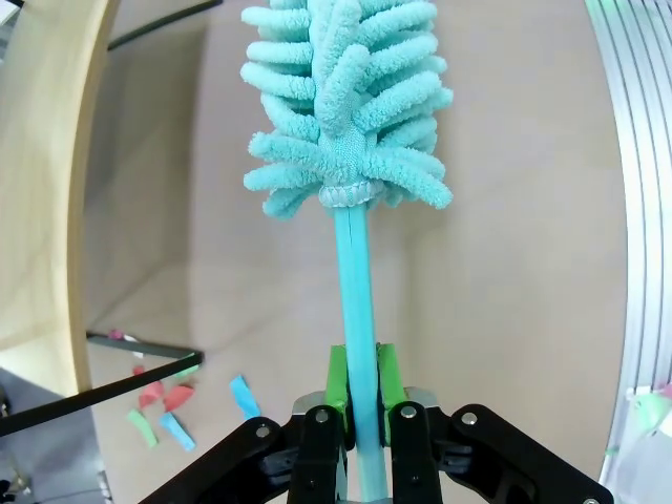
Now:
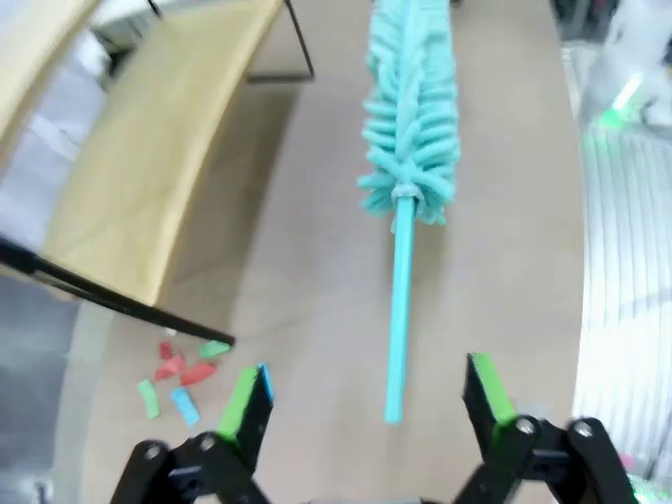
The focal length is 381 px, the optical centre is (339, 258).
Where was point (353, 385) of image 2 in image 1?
hidden
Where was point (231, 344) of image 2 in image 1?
[201, 361]
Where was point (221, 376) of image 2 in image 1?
[202, 396]
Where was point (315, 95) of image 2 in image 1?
[229, 18]
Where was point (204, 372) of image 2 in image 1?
[183, 394]
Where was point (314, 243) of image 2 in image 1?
[263, 217]
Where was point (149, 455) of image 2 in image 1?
on the gripper
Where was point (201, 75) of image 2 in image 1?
[55, 63]
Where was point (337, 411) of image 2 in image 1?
hidden
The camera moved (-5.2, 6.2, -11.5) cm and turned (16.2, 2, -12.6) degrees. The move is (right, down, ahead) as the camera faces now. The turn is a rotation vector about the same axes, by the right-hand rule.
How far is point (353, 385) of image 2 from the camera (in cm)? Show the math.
Same point in image 1: hidden, so can't triangulate
Depth ≈ 39.3 cm
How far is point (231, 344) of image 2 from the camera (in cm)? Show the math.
Same point in image 1: (201, 361)
Lens distortion: too large to triangulate
Depth ≈ 42.4 cm
